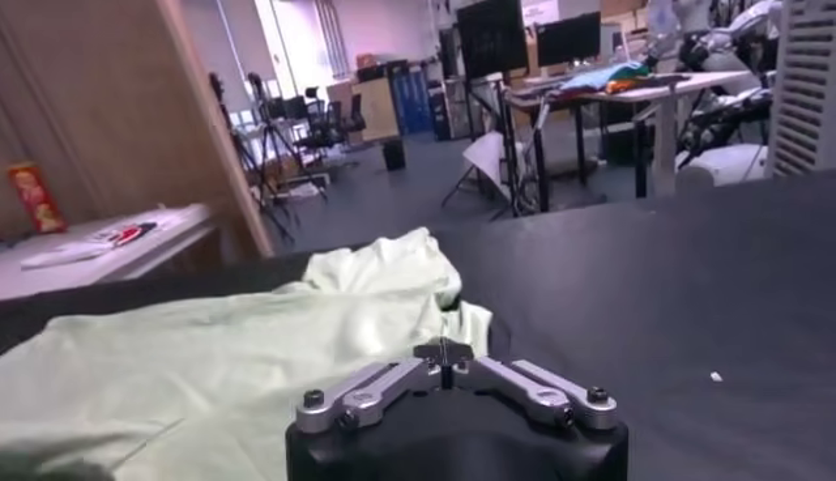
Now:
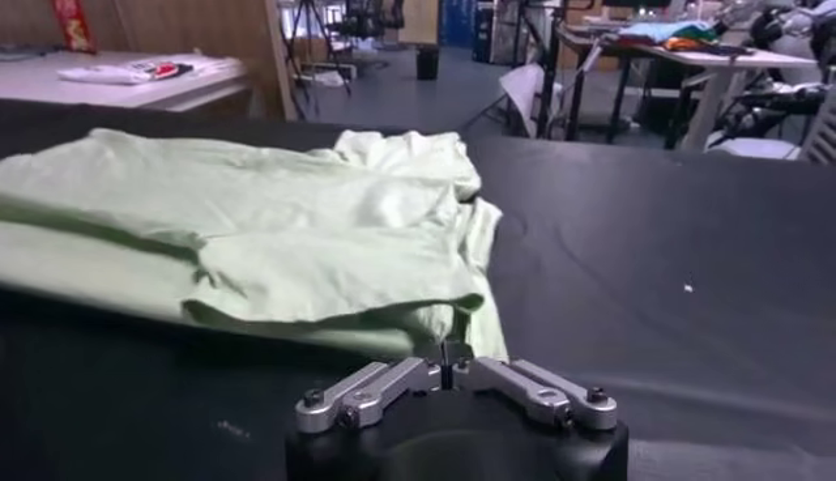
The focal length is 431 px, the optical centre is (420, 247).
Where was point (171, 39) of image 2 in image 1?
[138, 198]
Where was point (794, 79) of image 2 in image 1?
[736, 89]
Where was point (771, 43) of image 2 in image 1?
[702, 63]
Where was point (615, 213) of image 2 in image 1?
[604, 291]
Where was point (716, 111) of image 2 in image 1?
[674, 133]
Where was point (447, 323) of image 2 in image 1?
out of view
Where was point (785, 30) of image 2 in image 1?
[710, 50]
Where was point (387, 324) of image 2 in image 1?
out of view
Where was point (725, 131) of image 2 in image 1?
[689, 150]
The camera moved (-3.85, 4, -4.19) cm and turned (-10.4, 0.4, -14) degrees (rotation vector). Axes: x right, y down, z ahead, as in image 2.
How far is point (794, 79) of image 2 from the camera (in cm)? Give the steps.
Match in image 1: (736, 89)
Lens distortion: small
Without the rotation = (736, 89) rotated by (10.4, -0.4, 14) degrees = (794, 85)
Disparity in y = 85 - 79 = 6 px, too small to triangulate
Estimated depth ~ 162.7 cm
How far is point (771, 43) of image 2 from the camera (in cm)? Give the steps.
Match in image 1: (702, 63)
Lens distortion: small
Without the rotation = (702, 63) rotated by (10.4, -0.4, 14) degrees = (770, 47)
Disparity in y = 47 - 43 = 4 px, too small to triangulate
Estimated depth ~ 200.9 cm
